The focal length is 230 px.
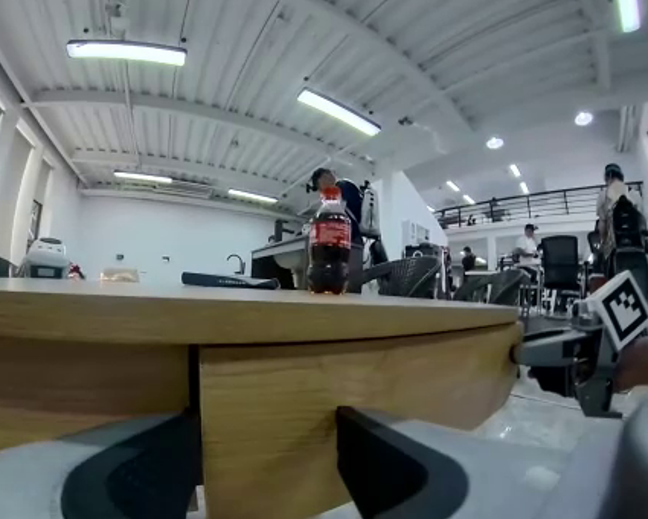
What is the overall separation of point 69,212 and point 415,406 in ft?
19.591

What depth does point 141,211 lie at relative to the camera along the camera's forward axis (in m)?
4.275

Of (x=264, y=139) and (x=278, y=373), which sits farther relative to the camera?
(x=264, y=139)

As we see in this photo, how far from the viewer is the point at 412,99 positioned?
2.758 metres

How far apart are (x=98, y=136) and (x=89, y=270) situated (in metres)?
2.816

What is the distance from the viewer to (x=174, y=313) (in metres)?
0.060

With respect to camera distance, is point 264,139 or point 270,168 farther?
point 270,168

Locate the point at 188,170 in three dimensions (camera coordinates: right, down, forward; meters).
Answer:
(-2.599, -1.881, 4.043)

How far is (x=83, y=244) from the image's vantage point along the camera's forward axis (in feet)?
11.156

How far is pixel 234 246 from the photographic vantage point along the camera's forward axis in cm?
532.2

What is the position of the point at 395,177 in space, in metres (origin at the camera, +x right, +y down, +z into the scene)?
(1.327, -1.501, 4.263)

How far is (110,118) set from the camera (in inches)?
93.86

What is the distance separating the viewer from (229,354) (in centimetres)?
6.5

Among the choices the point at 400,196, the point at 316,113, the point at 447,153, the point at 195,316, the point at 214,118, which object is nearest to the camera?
the point at 195,316

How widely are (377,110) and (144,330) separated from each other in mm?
3738

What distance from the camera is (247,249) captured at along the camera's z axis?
216.93 inches

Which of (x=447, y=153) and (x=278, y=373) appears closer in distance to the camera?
(x=278, y=373)

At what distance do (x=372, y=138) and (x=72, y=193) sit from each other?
590.9cm

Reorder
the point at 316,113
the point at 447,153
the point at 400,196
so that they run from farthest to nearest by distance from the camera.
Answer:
the point at 400,196 > the point at 447,153 > the point at 316,113

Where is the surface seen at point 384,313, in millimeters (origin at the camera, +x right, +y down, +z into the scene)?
(26, 22, 97)

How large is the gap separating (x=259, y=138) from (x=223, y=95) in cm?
110.2

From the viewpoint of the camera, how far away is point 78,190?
331.1 centimetres

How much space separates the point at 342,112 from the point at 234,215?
3770 millimetres
